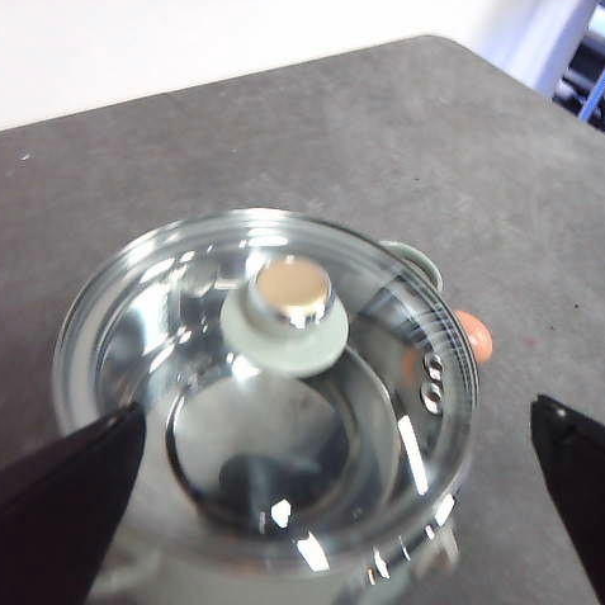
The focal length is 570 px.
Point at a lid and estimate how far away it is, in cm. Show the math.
Position in the image: (299, 370)
Opposite edges: (56, 351), (469, 425)
Apparent size = √((469 − 56)² + (425 − 351)²) = 420 px
True size ≈ 23.6 cm
Depth = focal length × true size ÷ apparent size = 570 × 23.6 ÷ 420 = 32.0 cm
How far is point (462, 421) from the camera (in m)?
0.343
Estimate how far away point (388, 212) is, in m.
0.666
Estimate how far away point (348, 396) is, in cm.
43.4
